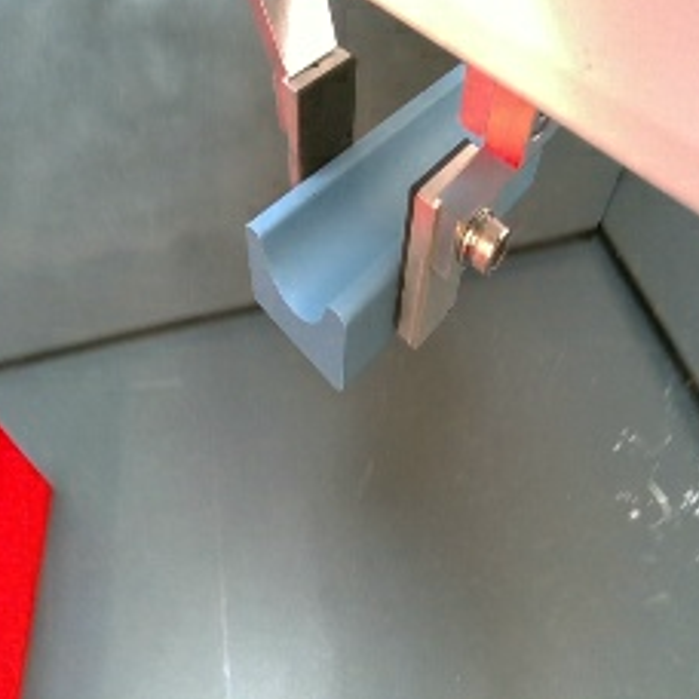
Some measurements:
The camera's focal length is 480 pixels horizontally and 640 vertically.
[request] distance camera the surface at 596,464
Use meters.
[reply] 0.240 m
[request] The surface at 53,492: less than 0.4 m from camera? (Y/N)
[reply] Y
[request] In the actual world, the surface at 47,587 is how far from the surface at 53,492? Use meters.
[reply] 0.037 m
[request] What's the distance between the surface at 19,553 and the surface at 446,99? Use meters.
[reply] 0.226 m
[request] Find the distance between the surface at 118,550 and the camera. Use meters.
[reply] 0.222 m
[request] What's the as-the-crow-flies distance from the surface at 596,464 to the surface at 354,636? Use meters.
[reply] 0.135 m
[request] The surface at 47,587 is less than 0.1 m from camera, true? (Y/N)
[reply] N
